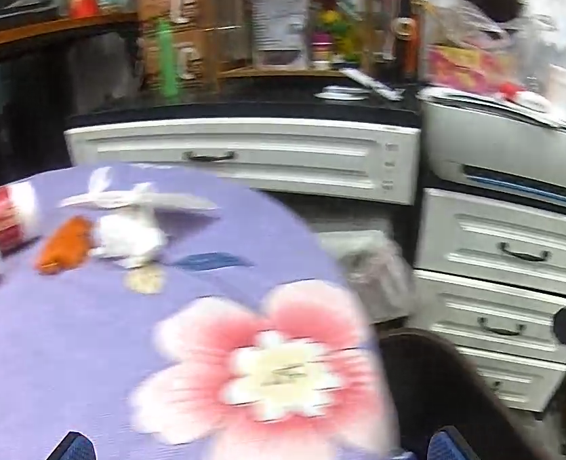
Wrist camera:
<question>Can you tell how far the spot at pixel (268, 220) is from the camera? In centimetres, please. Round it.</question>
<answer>38</answer>
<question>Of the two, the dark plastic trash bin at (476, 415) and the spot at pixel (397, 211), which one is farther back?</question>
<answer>spot at pixel (397, 211)</answer>
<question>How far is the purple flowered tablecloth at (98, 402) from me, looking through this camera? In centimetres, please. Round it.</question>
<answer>19</answer>
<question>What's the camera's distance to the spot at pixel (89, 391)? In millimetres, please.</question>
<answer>202</answer>
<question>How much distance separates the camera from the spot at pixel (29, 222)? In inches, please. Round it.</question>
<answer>14</answer>
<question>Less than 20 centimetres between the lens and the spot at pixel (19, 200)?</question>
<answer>nope</answer>
